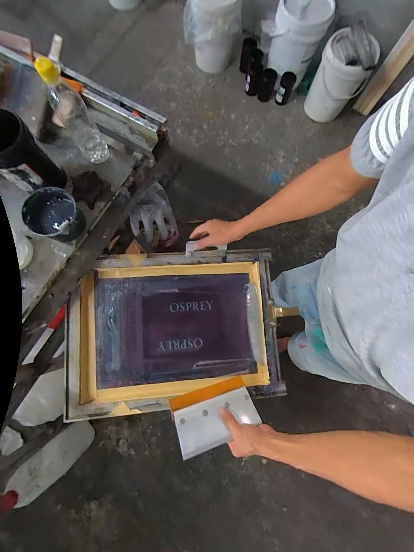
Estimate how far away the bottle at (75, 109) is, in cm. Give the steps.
Opposite edges: (39, 55), (98, 164)
Real size ~ 26.7 cm
Apparent size = sqrt((98 - 39)**2 + (164 - 55)**2) = 124 px
Focal length ~ 230 px
Depth = focal length * real size / apparent size = 230 * 26.7 / 124 = 49.5 cm
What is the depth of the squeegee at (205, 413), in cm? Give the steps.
Opposite edges: (176, 430), (254, 404)
Real size ~ 20.1 cm
Apparent size = sqrt((254 - 176)**2 + (430 - 404)**2) = 82 px
Depth = focal length * real size / apparent size = 230 * 20.1 / 82 = 56.4 cm
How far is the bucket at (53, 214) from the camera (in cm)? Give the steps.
Opposite edges: (21, 215), (84, 215)
Real size ~ 14.8 cm
Apparent size = 84 - 21 = 63 px
Depth = focal length * real size / apparent size = 230 * 14.8 / 63 = 54.0 cm
